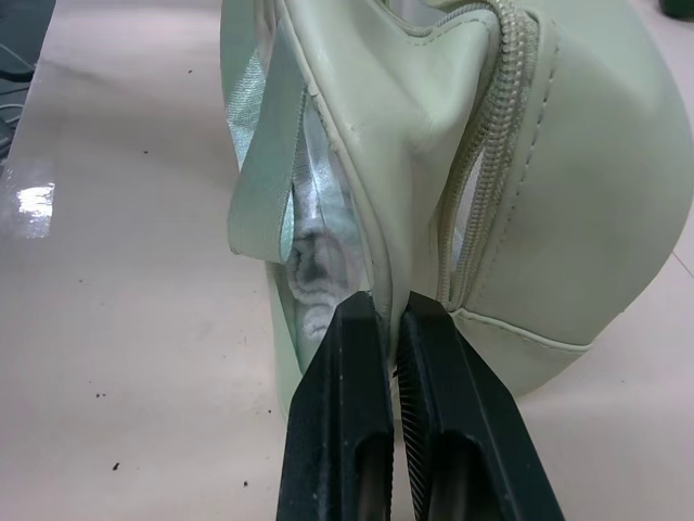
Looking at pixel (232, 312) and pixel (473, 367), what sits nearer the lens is pixel (473, 367).
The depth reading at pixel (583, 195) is 9.1 cm.
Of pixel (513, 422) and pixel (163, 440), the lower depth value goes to pixel (513, 422).
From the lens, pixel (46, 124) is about 28.3 cm away.
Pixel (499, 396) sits 6.5 cm from the camera.
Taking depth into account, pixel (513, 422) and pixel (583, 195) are 5.5 cm apart.
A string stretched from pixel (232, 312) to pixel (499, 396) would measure 16.7 cm.
